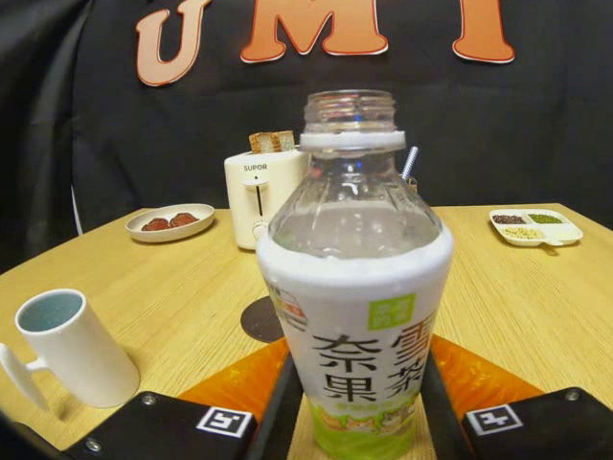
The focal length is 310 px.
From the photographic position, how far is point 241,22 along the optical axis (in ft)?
1.886

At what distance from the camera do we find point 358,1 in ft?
1.592

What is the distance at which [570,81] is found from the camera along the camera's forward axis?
0.427 meters

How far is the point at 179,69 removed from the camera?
67.5cm

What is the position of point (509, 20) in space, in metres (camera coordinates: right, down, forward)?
(0.411, -0.517, 0.417)

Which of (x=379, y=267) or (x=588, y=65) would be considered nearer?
(x=379, y=267)

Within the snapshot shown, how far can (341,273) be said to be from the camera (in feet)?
0.248

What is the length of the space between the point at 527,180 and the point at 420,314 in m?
0.666

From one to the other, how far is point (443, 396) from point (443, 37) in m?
0.684

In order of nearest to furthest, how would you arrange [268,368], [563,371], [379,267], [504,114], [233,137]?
[379,267]
[268,368]
[563,371]
[504,114]
[233,137]

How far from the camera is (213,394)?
97mm

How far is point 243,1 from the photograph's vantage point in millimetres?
551

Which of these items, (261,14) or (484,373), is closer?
(484,373)

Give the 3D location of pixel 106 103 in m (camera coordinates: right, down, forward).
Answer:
(-0.683, -0.441, 0.797)

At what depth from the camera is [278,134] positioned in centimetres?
48.4

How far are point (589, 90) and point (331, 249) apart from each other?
787mm

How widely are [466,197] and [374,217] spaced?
625 mm

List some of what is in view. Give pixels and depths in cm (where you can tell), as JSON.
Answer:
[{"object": "white toaster", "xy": [257, 195], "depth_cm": 43.0}, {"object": "dark round coaster", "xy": [263, 321], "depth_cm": 29.4}, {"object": "white ceramic cup", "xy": [70, 348]}]
